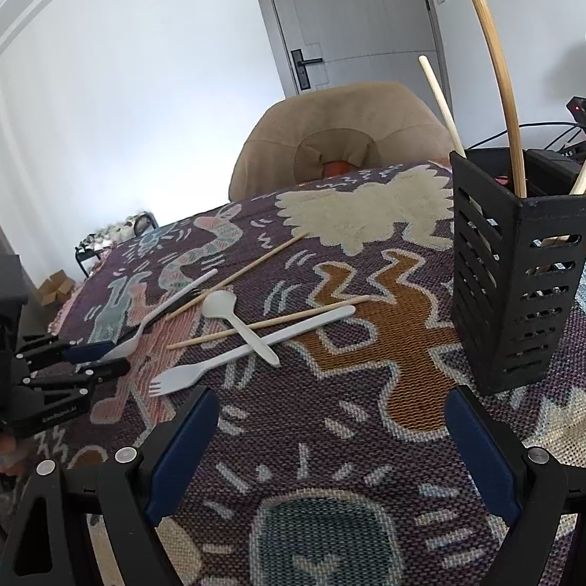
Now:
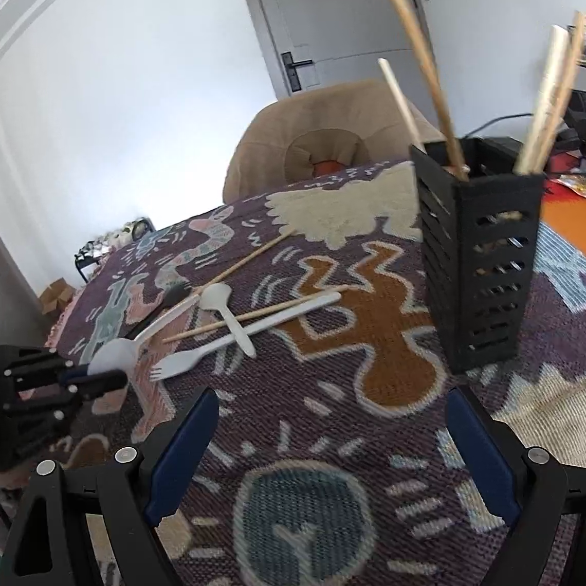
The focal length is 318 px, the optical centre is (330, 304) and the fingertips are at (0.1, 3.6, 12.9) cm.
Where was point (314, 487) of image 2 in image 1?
[338, 517]
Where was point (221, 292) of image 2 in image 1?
[227, 300]
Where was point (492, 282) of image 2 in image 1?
[536, 306]
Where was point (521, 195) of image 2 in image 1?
[577, 217]
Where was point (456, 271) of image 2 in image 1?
[501, 292]
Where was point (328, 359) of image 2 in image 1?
[350, 376]
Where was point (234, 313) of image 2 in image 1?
[245, 321]
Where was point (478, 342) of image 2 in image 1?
[512, 365]
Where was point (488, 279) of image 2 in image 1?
[532, 302]
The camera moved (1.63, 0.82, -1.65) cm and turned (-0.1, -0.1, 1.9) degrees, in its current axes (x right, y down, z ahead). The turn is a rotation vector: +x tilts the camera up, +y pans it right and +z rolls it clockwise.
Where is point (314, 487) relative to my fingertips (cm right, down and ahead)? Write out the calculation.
Match in image 1: (338, 517)
Lens distortion: too large to triangulate
Depth by eye ≈ 15.0 cm
Right of the camera ≈ -0.8 cm
Down from the camera ≈ 9.8 cm
Offset = (right, down, depth) - fingertips = (-0.8, 9.8, 15.0) - (0.1, 3.6, 12.9) = (-0.9, 6.2, 2.1) cm
Is that point where the fingertips would close? no
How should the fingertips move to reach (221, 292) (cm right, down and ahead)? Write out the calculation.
Match in image 1: (227, 300)
Lens distortion: too large to triangulate
Depth by eye ≈ 31.5 cm
Right of the camera ≈ -11.2 cm
Down from the camera ≈ -1.2 cm
Offset = (right, down, depth) - fingertips = (-11.2, -1.2, 31.5) - (0.1, 3.6, 12.9) = (-11.3, -4.8, 18.6) cm
Is that point where the fingertips would close? no
